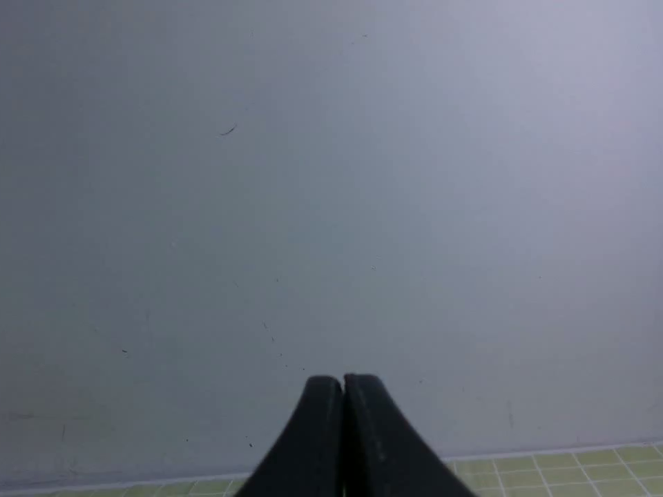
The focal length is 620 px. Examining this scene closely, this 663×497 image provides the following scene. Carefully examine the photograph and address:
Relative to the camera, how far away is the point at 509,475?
0.736m

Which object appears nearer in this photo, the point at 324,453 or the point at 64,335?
the point at 324,453

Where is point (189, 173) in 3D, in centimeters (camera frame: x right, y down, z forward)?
(-17.5, -9.2, 77.0)

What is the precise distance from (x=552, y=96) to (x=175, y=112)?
0.438m

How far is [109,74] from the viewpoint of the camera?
29.94 inches

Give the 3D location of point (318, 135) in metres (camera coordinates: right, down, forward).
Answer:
(-0.015, -0.134, 0.745)

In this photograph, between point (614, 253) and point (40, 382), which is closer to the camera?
point (614, 253)

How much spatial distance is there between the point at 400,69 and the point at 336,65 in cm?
7.4

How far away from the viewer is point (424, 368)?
783 millimetres

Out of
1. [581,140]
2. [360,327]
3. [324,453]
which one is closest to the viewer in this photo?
[324,453]

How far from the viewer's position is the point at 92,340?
0.826 meters

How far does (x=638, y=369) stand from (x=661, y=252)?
5.65 inches

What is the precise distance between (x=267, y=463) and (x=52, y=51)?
0.801 meters

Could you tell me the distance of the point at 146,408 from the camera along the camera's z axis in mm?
836

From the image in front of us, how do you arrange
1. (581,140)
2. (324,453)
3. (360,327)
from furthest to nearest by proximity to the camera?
1. (360,327)
2. (581,140)
3. (324,453)

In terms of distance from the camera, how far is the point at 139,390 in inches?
32.79

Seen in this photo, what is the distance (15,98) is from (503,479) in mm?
747

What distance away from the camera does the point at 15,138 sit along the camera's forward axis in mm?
787

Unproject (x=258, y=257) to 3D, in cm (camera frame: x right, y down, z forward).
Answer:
(-9.1, 1.2, 78.0)

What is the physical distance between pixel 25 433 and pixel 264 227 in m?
0.455

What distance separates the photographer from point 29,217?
0.803 metres

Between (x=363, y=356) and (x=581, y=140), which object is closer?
(x=581, y=140)

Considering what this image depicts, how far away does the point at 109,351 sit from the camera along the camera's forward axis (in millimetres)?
827
